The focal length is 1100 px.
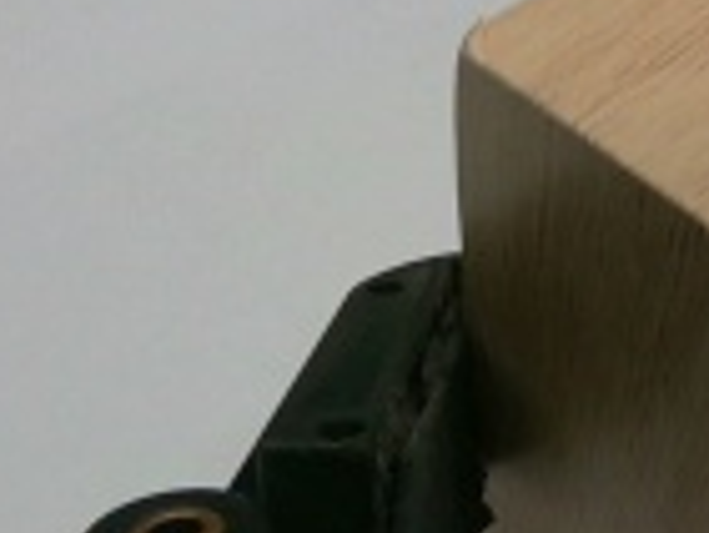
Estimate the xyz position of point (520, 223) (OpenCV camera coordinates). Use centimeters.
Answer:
(1.2, -0.3, 7.7)

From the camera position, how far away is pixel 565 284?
0.248ft

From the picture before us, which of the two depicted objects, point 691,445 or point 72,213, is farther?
point 72,213

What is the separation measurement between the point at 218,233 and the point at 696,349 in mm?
168

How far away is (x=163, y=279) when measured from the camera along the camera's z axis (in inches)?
8.72

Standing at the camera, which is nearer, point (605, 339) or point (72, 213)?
point (605, 339)

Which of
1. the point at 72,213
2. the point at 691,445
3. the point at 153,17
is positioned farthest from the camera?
the point at 153,17

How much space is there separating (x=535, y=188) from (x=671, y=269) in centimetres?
1.2

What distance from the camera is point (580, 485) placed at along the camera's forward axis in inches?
3.48

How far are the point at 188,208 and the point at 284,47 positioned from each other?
0.052 meters

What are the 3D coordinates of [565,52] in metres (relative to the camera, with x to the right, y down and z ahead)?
(0.014, -0.014, 0.070)

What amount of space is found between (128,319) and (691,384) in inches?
6.29

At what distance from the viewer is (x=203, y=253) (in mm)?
225

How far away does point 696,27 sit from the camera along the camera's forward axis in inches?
2.79

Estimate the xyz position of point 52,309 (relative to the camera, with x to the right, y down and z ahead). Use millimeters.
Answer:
(-54, 8, 220)

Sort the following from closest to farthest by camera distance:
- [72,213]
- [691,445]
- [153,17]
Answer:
[691,445]
[72,213]
[153,17]

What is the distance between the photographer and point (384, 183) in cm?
23.2

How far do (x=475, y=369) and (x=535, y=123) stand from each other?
0.094 ft

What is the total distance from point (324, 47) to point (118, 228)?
0.066 m

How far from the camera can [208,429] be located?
198mm

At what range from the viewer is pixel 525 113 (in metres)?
0.069

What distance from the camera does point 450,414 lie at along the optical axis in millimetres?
85
